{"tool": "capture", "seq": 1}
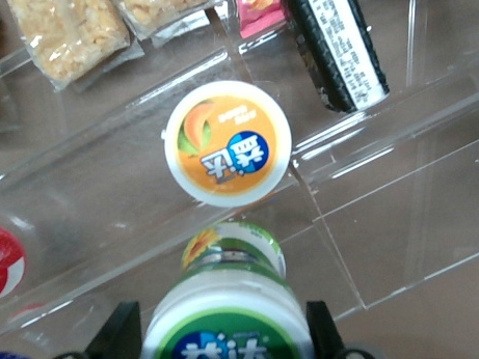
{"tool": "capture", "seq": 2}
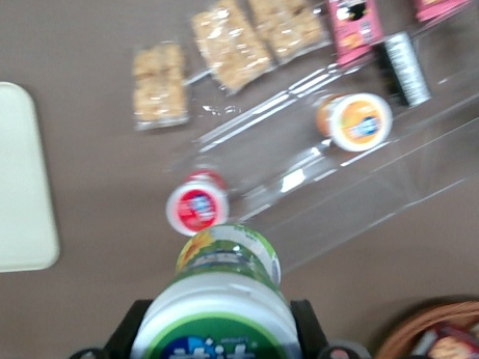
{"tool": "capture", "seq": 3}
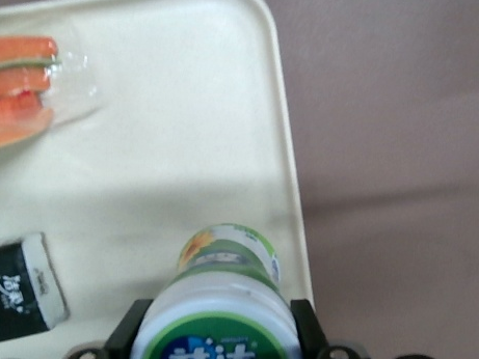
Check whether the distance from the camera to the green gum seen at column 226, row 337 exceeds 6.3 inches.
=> No
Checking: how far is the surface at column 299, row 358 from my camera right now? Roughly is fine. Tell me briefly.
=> About 5 inches.
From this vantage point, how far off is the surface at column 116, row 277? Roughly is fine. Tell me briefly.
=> Estimated at 10 inches.
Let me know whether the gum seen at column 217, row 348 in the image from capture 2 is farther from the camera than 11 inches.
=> No
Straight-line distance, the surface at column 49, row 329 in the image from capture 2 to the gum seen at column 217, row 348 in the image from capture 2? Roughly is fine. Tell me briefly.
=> Just about 24 inches.
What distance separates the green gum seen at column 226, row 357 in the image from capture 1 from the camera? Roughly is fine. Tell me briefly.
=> About 5 inches.
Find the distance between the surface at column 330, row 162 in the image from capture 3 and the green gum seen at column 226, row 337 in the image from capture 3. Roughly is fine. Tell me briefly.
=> About 6 inches, straight-line.
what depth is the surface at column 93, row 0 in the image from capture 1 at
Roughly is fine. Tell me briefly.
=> Close to 11 inches.
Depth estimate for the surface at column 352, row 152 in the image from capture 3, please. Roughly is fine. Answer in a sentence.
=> The surface at column 352, row 152 in the image from capture 3 sits about 9 inches away.
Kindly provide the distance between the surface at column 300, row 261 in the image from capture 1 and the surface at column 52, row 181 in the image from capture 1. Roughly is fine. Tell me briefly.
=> About 9 inches, straight-line.
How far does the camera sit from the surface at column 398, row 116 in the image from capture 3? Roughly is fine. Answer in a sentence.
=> It's roughly 9 inches from the lens.
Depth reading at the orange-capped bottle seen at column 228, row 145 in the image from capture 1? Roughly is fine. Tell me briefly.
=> 7 inches from the camera.
